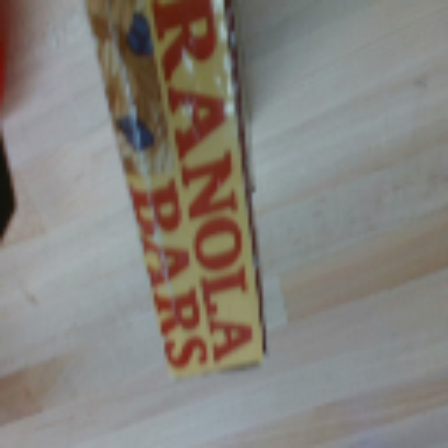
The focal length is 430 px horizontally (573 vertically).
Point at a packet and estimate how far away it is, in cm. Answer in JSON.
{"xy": [183, 194], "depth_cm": 12.3}
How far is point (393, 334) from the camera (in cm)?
31.9
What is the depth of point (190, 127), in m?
0.12
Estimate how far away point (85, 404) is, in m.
0.34
